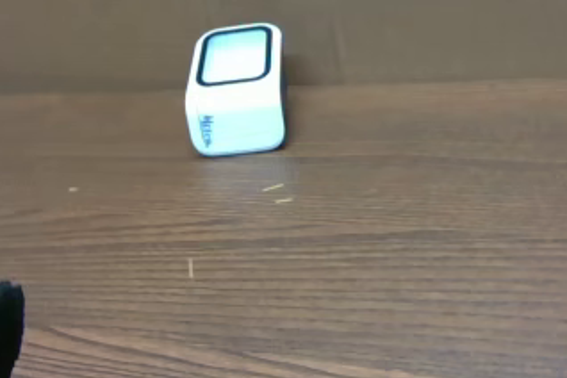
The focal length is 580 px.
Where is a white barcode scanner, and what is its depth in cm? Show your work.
Location: (234, 97)
Edge pixels: (188, 90), (284, 90)
Span in the image = 284 - 188 = 96 px
Actual span: about 9.1 cm
Depth = focal length * actual span / span in the image = 580 * 9.1 / 96 = 55.0 cm
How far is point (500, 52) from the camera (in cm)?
59.9
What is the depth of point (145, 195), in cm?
50.7
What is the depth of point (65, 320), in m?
0.378
